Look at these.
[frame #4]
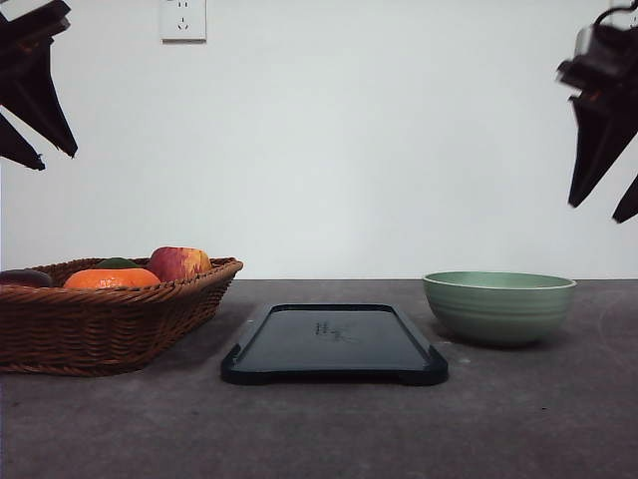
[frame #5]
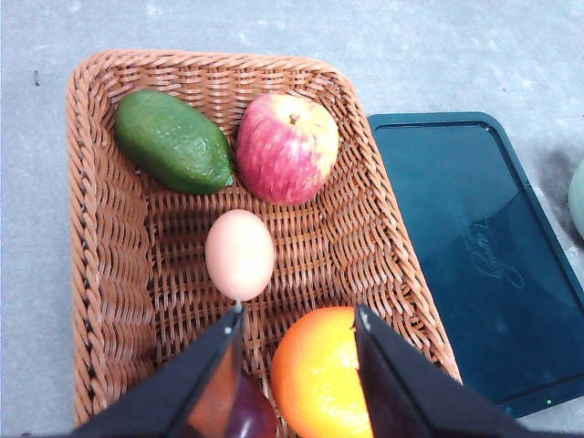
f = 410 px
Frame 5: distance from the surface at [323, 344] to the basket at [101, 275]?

12.2 cm

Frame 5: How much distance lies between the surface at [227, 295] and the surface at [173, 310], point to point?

4.1 cm

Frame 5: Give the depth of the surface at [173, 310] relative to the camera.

26.8 cm

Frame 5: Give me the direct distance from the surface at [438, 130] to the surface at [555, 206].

14.0 cm

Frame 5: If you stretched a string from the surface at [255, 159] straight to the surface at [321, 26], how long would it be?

24.5 cm

